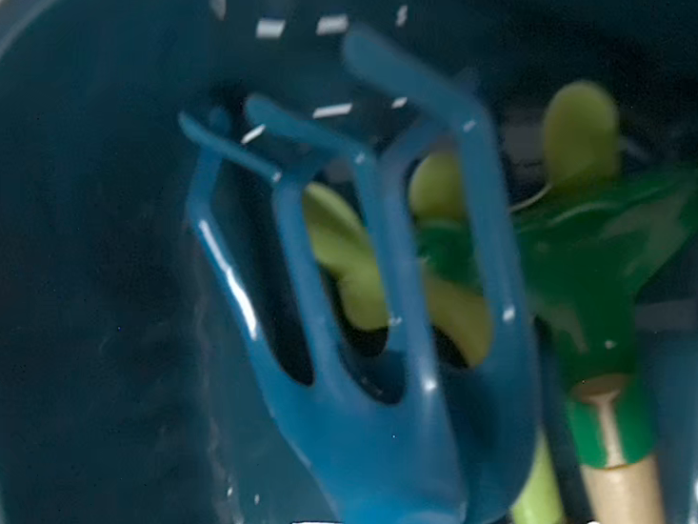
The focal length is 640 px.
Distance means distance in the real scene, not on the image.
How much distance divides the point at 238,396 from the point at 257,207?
0.052 metres

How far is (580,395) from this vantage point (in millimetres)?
143

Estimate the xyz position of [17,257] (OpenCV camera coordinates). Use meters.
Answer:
(-0.067, 0.001, 0.148)

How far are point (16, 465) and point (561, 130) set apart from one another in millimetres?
135

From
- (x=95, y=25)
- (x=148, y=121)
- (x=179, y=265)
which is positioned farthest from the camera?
(x=179, y=265)

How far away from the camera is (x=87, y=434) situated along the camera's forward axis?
0.528 feet

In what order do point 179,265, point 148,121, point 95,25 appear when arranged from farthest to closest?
point 179,265 > point 148,121 > point 95,25

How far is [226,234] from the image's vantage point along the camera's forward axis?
0.165 metres

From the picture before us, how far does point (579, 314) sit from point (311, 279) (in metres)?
0.061

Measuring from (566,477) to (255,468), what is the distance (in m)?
0.090

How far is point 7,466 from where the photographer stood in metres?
0.142

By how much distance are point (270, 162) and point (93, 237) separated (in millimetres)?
49

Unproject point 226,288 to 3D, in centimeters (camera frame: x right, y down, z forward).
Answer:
(-2.9, 0.7, 16.4)

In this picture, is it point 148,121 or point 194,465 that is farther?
point 194,465

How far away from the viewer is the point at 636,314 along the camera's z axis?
0.503 feet

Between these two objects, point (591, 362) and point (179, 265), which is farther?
point (179, 265)

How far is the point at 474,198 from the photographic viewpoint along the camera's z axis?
11.6cm

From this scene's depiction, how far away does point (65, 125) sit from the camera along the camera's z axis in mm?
147

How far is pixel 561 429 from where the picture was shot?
159 millimetres

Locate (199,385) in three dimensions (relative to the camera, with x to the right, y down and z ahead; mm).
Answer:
(-42, 34, 190)

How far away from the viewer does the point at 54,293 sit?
0.157m

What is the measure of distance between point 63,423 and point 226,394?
4.5 centimetres
